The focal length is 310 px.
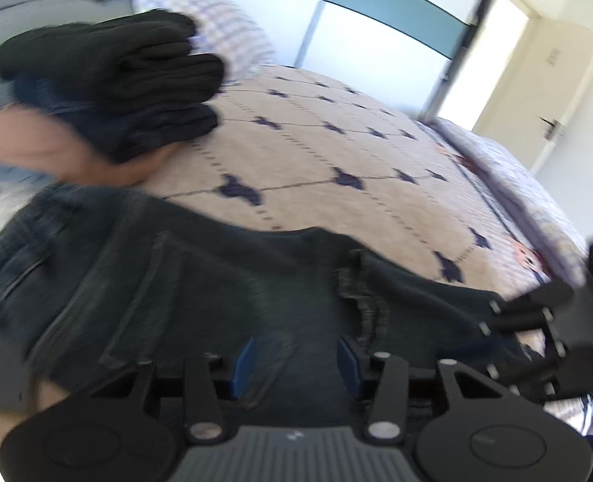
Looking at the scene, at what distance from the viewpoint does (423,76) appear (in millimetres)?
1863

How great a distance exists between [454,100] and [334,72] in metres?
1.037

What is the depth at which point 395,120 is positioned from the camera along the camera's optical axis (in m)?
1.427

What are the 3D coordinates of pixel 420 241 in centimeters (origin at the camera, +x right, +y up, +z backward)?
(20.7, 0.3, -48.0)

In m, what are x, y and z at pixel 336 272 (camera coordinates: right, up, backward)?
(0.039, -0.030, -0.292)

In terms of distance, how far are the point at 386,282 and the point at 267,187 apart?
0.214 m

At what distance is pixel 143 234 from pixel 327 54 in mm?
2018

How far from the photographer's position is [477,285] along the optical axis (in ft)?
1.486

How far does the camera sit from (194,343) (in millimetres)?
185

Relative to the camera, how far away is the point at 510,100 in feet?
6.984

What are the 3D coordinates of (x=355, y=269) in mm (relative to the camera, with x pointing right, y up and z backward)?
(58, -28, -299)

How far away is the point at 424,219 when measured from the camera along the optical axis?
0.562 metres

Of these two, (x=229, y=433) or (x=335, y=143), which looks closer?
(x=229, y=433)

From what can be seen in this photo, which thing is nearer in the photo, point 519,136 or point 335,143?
point 335,143

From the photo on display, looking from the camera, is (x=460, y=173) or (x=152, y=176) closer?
(x=152, y=176)

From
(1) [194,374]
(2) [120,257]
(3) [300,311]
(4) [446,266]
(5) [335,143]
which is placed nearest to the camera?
(1) [194,374]

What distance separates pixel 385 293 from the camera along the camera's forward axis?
0.948 feet

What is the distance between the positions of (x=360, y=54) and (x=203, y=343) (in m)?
2.134

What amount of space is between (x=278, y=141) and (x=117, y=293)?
470 millimetres

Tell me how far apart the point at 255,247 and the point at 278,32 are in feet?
6.393

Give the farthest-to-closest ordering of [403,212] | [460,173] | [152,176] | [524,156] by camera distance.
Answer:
[524,156]
[460,173]
[403,212]
[152,176]

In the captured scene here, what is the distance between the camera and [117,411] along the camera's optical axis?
2.24 inches

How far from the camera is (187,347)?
0.180 meters
